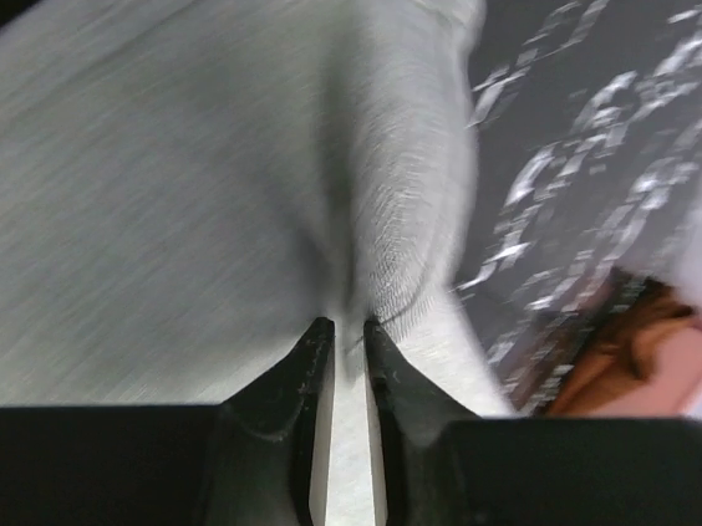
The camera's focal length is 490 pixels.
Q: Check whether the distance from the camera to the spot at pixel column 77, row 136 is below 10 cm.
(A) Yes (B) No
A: A
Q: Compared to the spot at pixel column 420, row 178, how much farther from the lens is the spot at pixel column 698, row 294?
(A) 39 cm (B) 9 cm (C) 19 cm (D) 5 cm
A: A
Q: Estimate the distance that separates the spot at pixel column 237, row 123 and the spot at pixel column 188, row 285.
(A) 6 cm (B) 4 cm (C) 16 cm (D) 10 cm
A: B
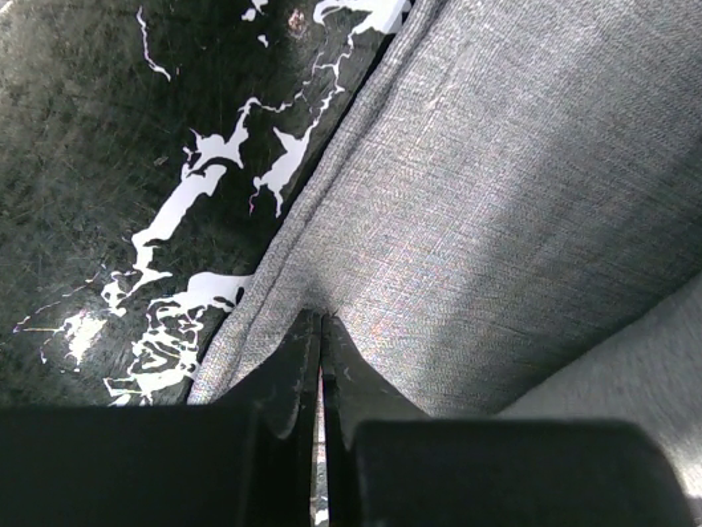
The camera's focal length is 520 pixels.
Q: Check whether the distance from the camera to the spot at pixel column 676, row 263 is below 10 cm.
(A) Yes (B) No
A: B
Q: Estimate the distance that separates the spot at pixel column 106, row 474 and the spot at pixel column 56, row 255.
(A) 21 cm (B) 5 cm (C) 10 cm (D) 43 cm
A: C
